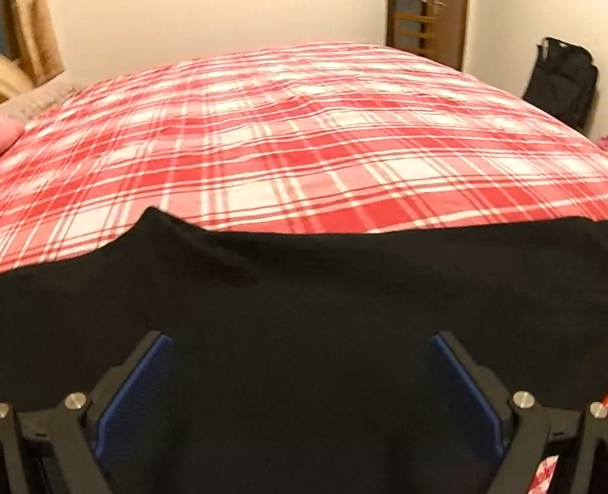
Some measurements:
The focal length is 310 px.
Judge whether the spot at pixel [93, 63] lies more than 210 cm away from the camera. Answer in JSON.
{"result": false}

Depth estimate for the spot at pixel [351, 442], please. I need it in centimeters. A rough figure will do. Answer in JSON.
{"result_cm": 12}

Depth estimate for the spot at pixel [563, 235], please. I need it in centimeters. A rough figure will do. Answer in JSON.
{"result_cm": 21}

